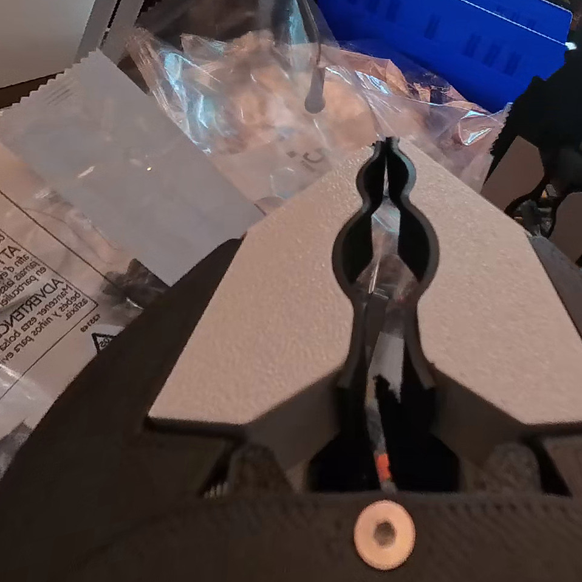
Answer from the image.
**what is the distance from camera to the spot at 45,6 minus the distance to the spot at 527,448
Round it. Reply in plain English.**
Measured from the camera, the spot at 45,6 sits behind the spot at 527,448 by 14 inches.

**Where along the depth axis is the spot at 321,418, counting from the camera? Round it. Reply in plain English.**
The spot at 321,418 appears at a camera distance of 3 inches.

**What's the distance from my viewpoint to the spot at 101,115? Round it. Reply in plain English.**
The depth of the spot at 101,115 is 6 inches.

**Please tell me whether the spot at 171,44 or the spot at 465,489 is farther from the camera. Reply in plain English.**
Of the spot at 171,44 and the spot at 465,489, the more remote from the camera is the spot at 171,44.

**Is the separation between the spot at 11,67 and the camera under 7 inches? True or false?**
false

